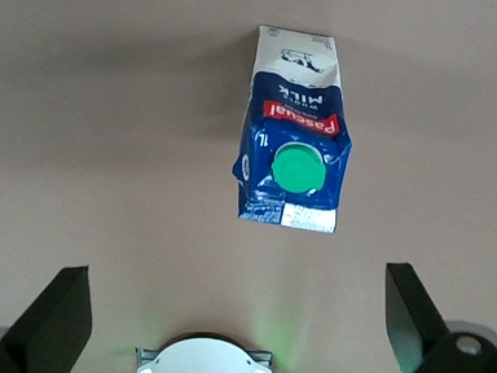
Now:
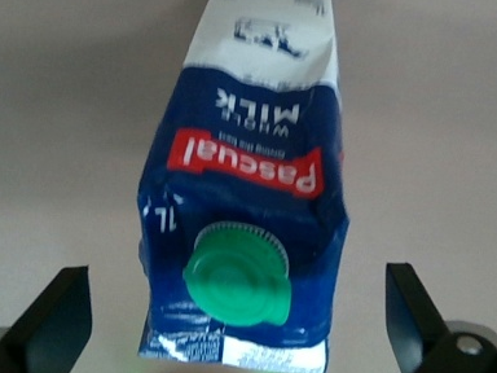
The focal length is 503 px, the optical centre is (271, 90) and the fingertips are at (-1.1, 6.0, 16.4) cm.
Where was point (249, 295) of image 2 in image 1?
[304, 176]
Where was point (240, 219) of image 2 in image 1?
[299, 142]
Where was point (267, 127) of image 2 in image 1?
[306, 105]
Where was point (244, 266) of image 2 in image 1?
[303, 161]
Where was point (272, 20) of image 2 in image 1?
[301, 50]
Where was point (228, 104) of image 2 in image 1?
[285, 92]
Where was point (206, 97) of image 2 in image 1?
[273, 87]
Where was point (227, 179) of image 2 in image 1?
[291, 123]
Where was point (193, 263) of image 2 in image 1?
[276, 160]
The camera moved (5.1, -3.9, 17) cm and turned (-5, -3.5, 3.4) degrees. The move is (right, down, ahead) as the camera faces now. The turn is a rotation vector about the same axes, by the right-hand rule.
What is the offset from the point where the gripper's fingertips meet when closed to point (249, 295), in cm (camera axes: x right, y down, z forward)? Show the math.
Match in image 1: (304, 176)
Lens distortion: small
Without the rotation = (304, 176) rotated by (5, 3.5, -3.4) degrees = (338, 129)
Disparity in y = 129 − 295 = -166 px
Pixels from centre = 129 − 90 = 39 px
Depth = (focal length × move down − pixels from centre × move ahead) / disparity = (503 × (-3.9) − 39 × 17) / (-166) = (-1961.7 − 663) / (-166) = -2624.7 / (-166) = 15.8 cm
Right of the camera = (x − centre x) × depth / focal length = (249 − 271) × 15.8 / 503 = -0.7 cm
Down from the camera = (y − centre y) × depth / focal length = (295 − 90) × 15.8 / 503 = 6.4 cm
From the fingertips = (right, down, depth) − fingertips = (-0.7, 6.4, 15.8) − (-1.1, 6.0, 16.4) = (0.4, 0.4, -0.6) cm
Would closing now pinch that exact spot? yes
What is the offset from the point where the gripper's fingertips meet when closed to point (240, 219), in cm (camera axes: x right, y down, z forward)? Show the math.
Match in image 1: (299, 142)
Lens distortion: small
Without the rotation = (299, 142) rotated by (5, 3.5, -3.4) degrees = (331, 95)
Disparity in y = 95 − 219 = -124 px
Pixels from centre = 95 − 90 = 5 px
Depth = (focal length × move down − pixels from centre × move ahead) / disparity = (503 × (-3.9) − 5 × 17) / (-124) = (-1961.7 − 85) / (-124) = -2046.7 / (-124) = 16.5 cm
Right of the camera = (x − centre x) × depth / focal length = (240 − 271) × 16.5 / 503 = -1.0 cm
Down from the camera = (y − centre y) × depth / focal length = (219 − 90) × 16.5 / 503 = 4.2 cm
From the fingertips = (right, down, depth) − fingertips = (-1.0, 4.2, 16.5) − (-1.1, 6.0, 16.4) = (0.1, -1.8, 0.1) cm
Would closing now pinch that exact spot? maybe
